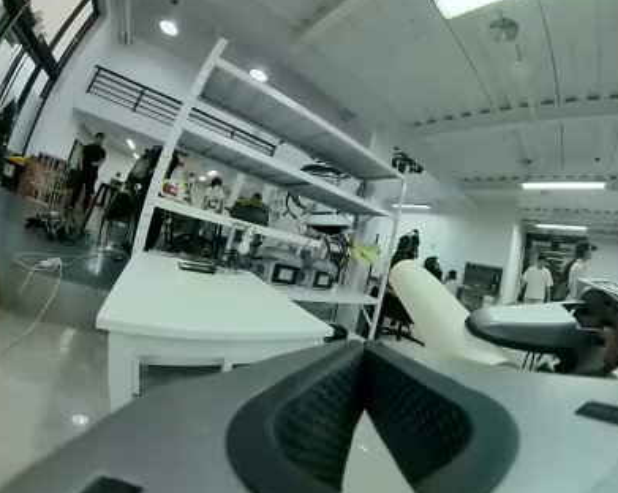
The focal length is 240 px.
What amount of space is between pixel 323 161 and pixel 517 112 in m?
2.15

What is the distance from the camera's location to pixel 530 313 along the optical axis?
119mm

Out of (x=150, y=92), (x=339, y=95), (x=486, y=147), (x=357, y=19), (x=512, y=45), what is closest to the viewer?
(x=512, y=45)

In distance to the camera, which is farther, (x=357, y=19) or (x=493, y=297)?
(x=493, y=297)

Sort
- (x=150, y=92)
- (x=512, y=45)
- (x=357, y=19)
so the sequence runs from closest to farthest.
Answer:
1. (x=512, y=45)
2. (x=357, y=19)
3. (x=150, y=92)

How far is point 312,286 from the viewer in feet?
6.17

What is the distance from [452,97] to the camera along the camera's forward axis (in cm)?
192.2

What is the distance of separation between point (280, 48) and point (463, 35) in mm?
1607

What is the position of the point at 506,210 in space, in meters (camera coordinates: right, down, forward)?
(4.037, -0.658, 3.818)

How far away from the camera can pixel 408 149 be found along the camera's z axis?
295.6 cm

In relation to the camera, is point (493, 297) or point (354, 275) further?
point (493, 297)

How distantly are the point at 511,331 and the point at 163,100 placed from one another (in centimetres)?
787.3

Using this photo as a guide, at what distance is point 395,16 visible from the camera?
1.26 metres

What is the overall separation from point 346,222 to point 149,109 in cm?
674.8

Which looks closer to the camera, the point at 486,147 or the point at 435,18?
the point at 435,18

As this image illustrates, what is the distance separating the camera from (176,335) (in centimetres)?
47.9

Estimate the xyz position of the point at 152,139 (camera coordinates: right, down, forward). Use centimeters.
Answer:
(-427.6, -267.4, 563.3)

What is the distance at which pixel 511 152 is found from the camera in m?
2.39

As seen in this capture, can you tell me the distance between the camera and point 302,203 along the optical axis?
7.548 feet

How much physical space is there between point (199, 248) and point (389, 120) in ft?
8.70

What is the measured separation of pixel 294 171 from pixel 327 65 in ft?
4.92

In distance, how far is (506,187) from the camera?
3.17 m

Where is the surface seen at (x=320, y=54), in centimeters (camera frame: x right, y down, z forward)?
(3.2, -190.2, 194.6)
